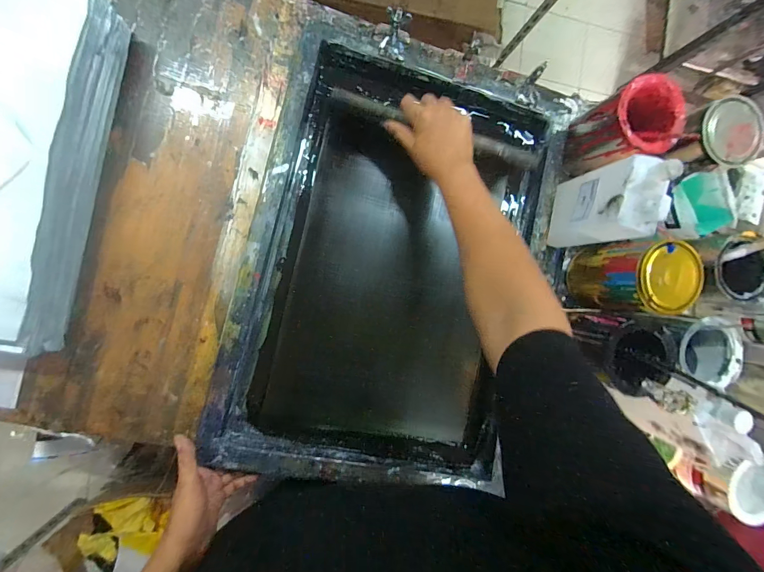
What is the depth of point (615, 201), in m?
0.449
